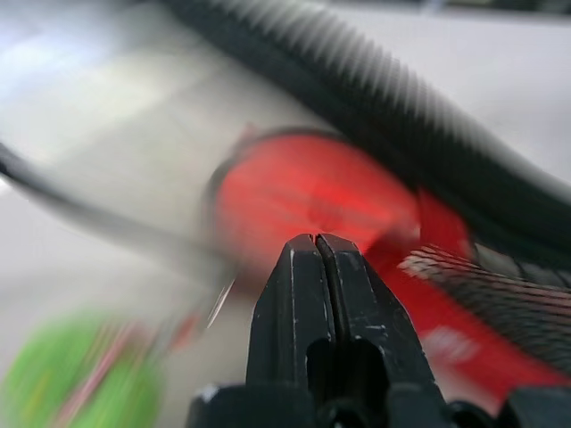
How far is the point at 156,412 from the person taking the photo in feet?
0.551

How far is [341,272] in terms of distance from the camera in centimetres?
7.1

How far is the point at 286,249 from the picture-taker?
80mm

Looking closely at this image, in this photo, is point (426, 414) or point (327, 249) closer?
point (426, 414)

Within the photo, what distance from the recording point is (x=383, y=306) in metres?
0.065

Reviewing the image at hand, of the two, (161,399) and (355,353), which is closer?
(355,353)

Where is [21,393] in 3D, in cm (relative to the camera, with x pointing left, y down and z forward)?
(13.3, 9.1, 17.6)

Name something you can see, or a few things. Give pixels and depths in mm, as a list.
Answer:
- small green ball (48, 373): 182 mm

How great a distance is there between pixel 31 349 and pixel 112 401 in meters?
0.062

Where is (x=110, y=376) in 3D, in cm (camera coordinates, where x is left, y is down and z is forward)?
(9.0, 8.4, 18.0)

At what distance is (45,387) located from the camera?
17.7 centimetres

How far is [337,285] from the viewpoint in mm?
68

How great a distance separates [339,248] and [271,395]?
0.037 meters

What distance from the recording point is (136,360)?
186 mm

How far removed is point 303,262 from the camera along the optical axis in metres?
0.074

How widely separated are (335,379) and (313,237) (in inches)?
1.51
